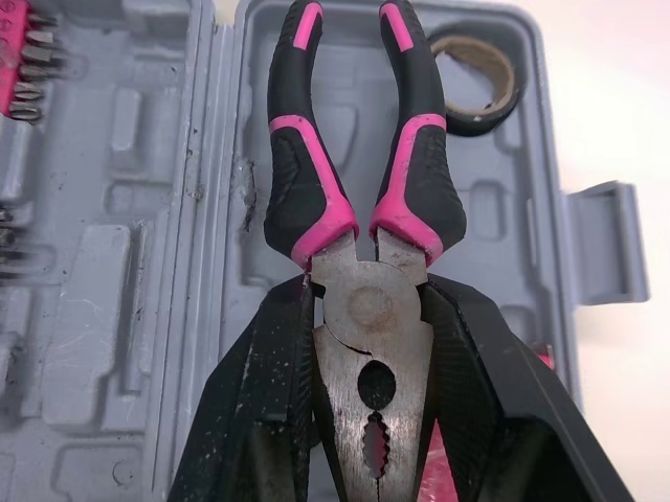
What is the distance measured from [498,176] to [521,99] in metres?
0.031

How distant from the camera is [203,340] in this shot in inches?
5.06

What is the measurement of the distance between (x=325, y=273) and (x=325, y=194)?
0.019 m

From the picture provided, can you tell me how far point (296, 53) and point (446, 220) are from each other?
0.065m

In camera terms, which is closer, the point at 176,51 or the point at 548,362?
the point at 548,362

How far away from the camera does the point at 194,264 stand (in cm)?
13.4

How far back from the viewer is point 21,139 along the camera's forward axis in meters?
0.141

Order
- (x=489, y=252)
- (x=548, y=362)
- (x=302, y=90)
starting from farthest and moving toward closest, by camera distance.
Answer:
(x=489, y=252), (x=548, y=362), (x=302, y=90)

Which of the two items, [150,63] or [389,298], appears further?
[150,63]

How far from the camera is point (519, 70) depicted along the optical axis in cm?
16.0

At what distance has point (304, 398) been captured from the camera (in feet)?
0.217

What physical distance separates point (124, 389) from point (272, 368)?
0.292 ft

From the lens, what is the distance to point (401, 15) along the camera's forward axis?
119 millimetres

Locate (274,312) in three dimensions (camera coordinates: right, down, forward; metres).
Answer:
(-0.011, 0.011, 0.074)

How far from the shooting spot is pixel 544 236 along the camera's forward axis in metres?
0.145

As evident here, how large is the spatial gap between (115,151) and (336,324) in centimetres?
11.6

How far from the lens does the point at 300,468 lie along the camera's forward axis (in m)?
0.063

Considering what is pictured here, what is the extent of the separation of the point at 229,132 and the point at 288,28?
0.042m

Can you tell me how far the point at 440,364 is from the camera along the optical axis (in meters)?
0.077

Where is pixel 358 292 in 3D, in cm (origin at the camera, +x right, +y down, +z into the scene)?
(0.4, 0.8, 8.4)

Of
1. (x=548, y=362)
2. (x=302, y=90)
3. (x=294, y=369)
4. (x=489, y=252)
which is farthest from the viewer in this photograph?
(x=489, y=252)

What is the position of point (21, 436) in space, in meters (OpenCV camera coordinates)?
(-0.097, 0.057, 0.124)

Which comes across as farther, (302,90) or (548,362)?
(548,362)
